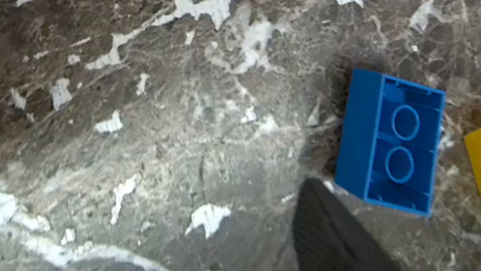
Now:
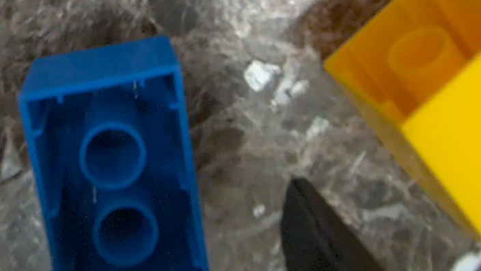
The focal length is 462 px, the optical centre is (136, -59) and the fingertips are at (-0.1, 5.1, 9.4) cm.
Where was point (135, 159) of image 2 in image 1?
[413, 128]
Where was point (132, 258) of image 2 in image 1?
[399, 179]
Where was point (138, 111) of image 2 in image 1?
[417, 107]
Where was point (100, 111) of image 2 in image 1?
[399, 100]
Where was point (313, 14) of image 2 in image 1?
[464, 109]
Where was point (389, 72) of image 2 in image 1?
out of view
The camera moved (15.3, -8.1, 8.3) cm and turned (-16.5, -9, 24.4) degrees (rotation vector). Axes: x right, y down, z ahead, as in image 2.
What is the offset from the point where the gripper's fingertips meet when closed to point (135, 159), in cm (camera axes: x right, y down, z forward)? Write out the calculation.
Match in image 1: (413, 128)
Lens distortion: small
Corrected for the turn = (413, 128) rotated by (16.5, 9, -24.4) degrees = (539, -152)
Disparity in x = 539 − 135 = 404 px
Pixels from centre = 539 − 136 = 403 px
Depth = (focal length × move right − pixels from centre × move ahead) / disparity = (462 × 15.3 − 403 × 8.3) / 404 = (7068.6 − 3344.9) / 404 = 3723.7 / 404 = 9.2 cm
Right of the camera ≈ 0.0 cm
Down from the camera ≈ 4.1 cm
Offset = (right, down, depth) − fingertips = (0.0, 4.1, 9.2) − (-0.1, 5.1, 9.4) = (0.1, -1.0, -0.2) cm
If I closed now, would that point be between the fingertips? yes
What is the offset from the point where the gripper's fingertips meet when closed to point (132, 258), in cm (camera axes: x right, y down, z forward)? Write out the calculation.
Match in image 1: (399, 179)
Lens distortion: small
Corrected for the turn = (399, 179) rotated by (16.5, 9, -24.4) degrees = (535, -96)
Disparity in x = 535 − 132 = 403 px
Pixels from centre = 535 − 136 = 399 px
Depth = (focal length × move right − pixels from centre × move ahead) / disparity = (462 × 15.3 − 399 × 8.3) / 403 = (7068.6 − 3311.7) / 403 = 3756.9 / 403 = 9.3 cm
Right of the camera ≈ -0.1 cm
Down from the camera ≈ 6.0 cm
Offset = (right, down, depth) − fingertips = (-0.1, 6.0, 9.3) − (-0.1, 5.1, 9.4) = (0.0, 0.9, -0.1) cm
If I closed now, would that point be between the fingertips? yes
